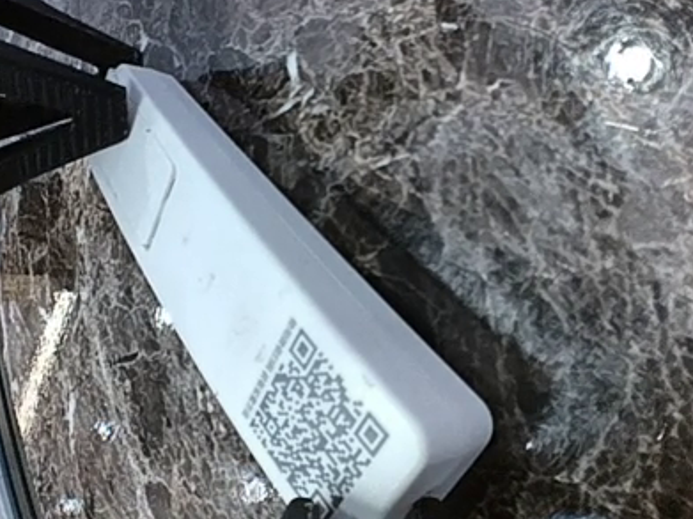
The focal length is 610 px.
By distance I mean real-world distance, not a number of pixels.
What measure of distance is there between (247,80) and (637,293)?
113 millimetres

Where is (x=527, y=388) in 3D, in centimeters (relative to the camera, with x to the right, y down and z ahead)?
(2.9, 2.1, 9.5)

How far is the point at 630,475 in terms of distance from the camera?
0.081 metres

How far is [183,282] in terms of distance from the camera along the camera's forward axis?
0.131 metres

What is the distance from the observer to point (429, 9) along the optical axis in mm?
113

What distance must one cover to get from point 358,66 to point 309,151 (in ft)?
0.074

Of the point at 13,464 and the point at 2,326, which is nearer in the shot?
the point at 13,464

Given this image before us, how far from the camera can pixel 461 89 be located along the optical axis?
107mm

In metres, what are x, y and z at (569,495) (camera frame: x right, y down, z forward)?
(0.035, 0.038, 0.088)

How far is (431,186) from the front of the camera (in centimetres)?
11.1

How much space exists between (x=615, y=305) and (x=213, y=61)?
132 mm

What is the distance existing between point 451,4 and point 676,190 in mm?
57

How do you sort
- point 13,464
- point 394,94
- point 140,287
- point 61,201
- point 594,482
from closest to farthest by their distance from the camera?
1. point 594,482
2. point 394,94
3. point 140,287
4. point 61,201
5. point 13,464

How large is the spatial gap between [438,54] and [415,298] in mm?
47

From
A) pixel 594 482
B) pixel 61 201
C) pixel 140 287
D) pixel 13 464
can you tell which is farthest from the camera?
pixel 13 464

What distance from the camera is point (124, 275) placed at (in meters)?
0.198

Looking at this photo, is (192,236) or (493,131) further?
(192,236)

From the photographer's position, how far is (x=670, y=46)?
79 mm

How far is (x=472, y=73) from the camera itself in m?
0.105

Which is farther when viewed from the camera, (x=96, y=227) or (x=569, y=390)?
(x=96, y=227)

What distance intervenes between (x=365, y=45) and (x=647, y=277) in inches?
3.02

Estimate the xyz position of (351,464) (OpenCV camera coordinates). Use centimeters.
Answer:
(0.1, 3.3, 9.3)

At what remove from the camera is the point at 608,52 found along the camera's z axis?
8.7cm
